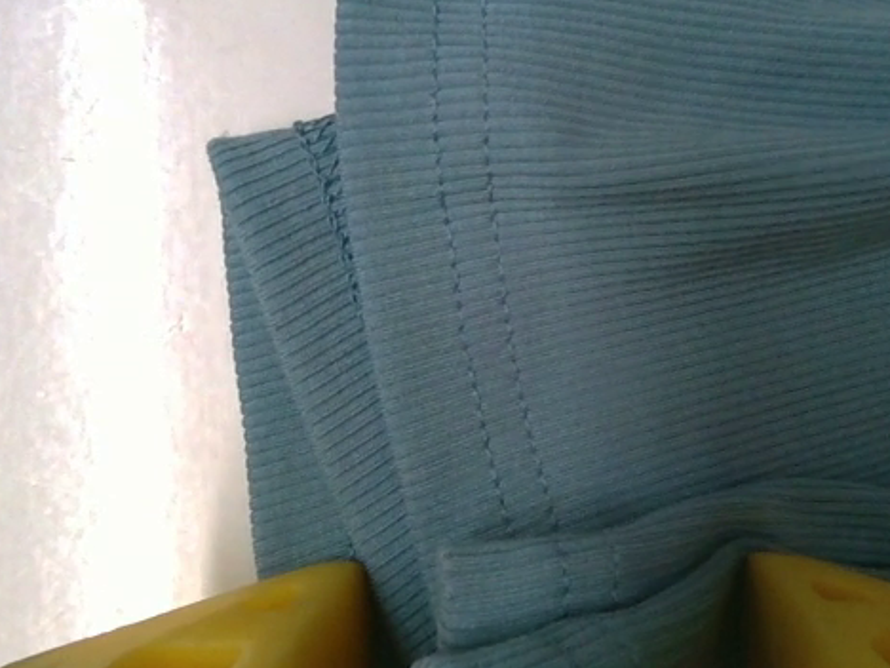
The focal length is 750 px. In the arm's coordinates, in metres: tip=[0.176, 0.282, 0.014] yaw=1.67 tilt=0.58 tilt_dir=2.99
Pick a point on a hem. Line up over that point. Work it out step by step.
Hem: at (554, 569)
Going straight down, the gripper lands at: (550, 597)
Offset right in the image ≈ -0.002 m
Offset up in the image ≈ 0.006 m
Image right, in the arm's axes = (cos(yaw), sin(yaw)) = (cos(1.67), sin(1.67)) = (-0.099, 0.995)
Image up, in the arm's axes = (-sin(yaw), cos(yaw)) = (-0.995, -0.099)
Move = offset right × image right + offset up × image up = -0.002 × (-0.099, 0.995) + 0.006 × (-0.995, -0.099) = (-0.006, -0.003) m
Goal = tip + move = (0.176, 0.282) + (-0.006, -0.003) = (0.170, 0.279) m
Length of the move = √((-0.006)² + (-0.003)²) = 0.007 m
Lined up before the move (within 0.02 m)? 0.007 < 0.02, so yes
